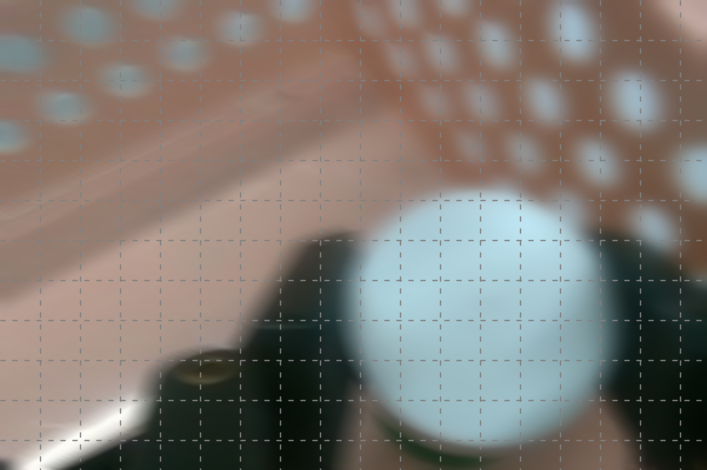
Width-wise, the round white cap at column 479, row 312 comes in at 4 centimeters.
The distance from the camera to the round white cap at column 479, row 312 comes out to 8 centimeters.
